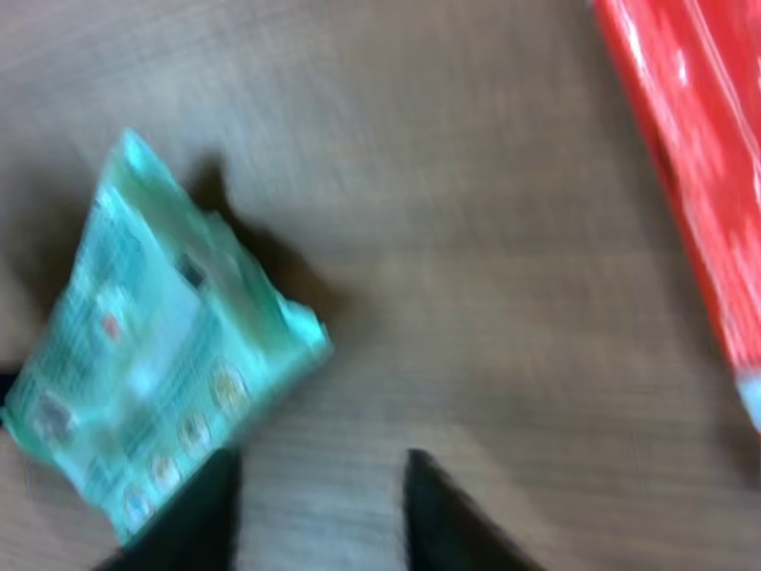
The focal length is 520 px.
The approach depth from the fingertips to the green packet seen at (176, 346) is about 4.8 cm.
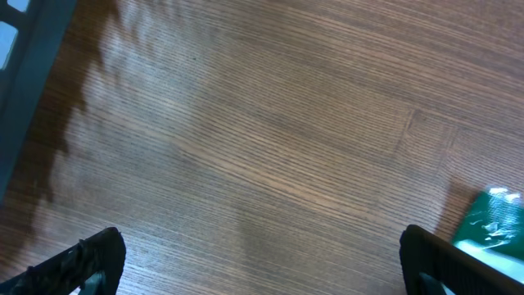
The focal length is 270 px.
The approach depth from the fingertips to the green packet is about 8.4 cm.
